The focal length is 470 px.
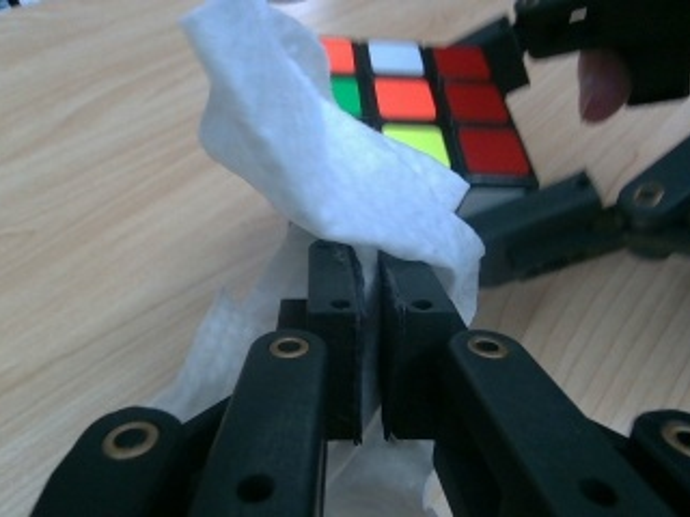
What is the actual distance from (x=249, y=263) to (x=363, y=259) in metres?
0.107

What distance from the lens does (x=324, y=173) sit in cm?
8.6

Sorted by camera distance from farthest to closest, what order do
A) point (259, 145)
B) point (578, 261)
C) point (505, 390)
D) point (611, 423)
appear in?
point (611, 423) → point (578, 261) → point (259, 145) → point (505, 390)

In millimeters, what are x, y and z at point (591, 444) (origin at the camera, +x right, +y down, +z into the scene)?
(26, 20, 51)

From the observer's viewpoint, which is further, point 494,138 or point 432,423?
point 494,138

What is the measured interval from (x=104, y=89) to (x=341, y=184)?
224 mm

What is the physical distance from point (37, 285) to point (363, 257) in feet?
0.483

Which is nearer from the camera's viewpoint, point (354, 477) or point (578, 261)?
point (354, 477)

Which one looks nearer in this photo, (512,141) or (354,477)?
(354,477)

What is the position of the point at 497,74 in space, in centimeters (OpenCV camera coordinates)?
(4.7, -5.7, 14.8)

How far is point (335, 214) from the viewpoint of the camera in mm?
87

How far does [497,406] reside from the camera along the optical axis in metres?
0.057

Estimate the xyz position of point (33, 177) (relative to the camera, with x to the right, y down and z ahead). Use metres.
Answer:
(-0.144, -0.037, 0.206)

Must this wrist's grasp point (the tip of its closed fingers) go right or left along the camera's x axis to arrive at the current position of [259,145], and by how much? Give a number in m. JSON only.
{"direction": "left", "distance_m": 0.018}

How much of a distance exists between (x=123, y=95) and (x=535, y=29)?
20.7cm

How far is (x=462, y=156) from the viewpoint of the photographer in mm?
110

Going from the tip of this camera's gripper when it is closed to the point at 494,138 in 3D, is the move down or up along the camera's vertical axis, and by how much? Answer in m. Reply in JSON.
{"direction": "up", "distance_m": 0.036}

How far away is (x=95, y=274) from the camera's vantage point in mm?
178

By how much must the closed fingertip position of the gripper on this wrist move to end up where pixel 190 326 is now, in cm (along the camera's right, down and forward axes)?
(-6.0, 1.7, 5.6)

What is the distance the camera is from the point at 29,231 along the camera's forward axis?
0.187 metres

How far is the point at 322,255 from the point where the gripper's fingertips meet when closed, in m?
0.027

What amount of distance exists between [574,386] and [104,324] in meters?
0.171

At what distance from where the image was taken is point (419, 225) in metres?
0.088

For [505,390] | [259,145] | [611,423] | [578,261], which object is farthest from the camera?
[611,423]

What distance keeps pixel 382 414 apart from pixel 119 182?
0.180m

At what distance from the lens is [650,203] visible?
9.7cm

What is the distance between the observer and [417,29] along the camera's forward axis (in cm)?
31.7
